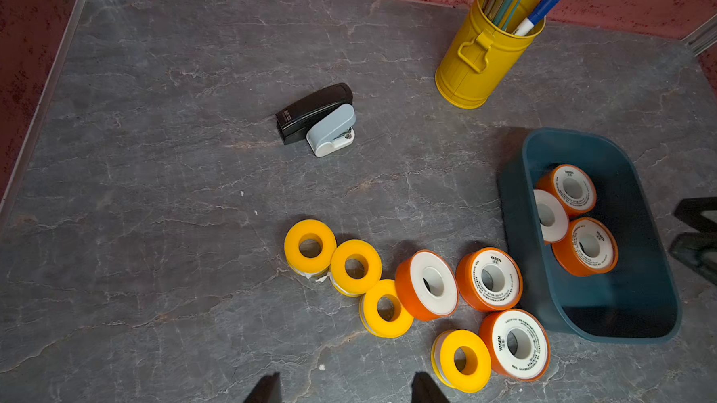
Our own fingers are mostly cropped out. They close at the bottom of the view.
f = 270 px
move needed by the fingertips to reach the black-and-grey stapler, gripper frame
It needs 31mm left, 53mm up and 308mm forward.
How far would my fingertips travel in a straight line to get to the yellow pen bucket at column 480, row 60?
408mm.
I need to line up with the teal storage box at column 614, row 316. How far sideways?
Best guess: 350mm right.
how far in front of the tool tip is the teal storage box, along the approach
Roughly 205mm ahead of the tips.
